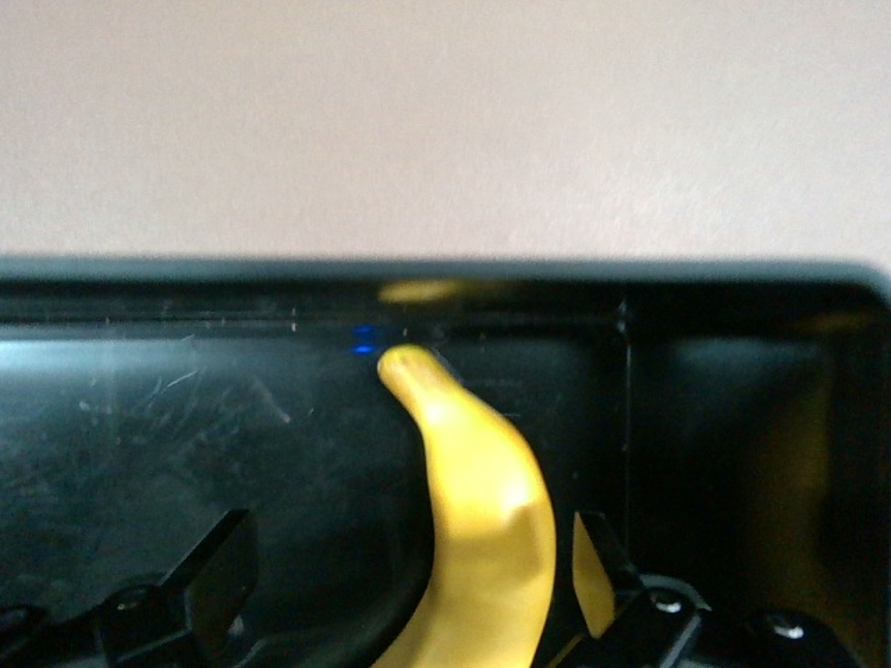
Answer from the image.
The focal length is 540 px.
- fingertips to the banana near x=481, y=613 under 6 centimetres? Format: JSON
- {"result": true}
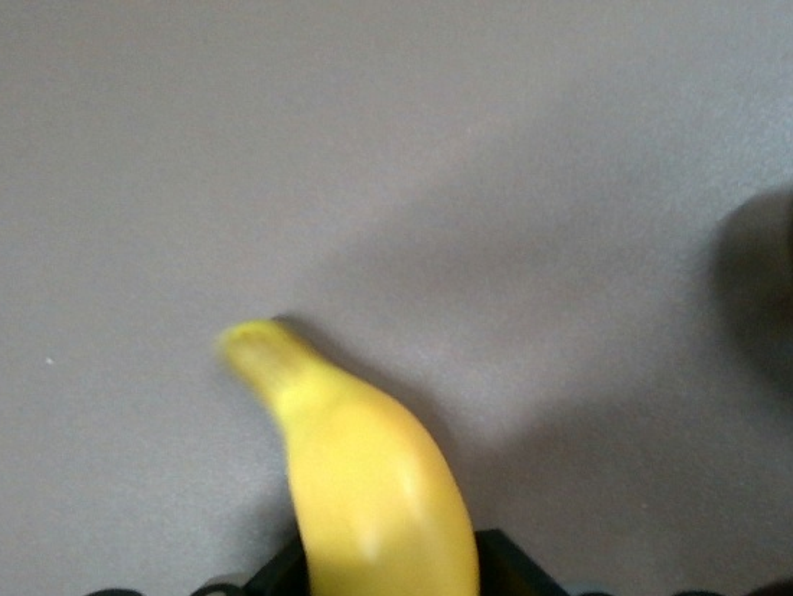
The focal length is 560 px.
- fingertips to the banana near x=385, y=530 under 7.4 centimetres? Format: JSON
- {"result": true}
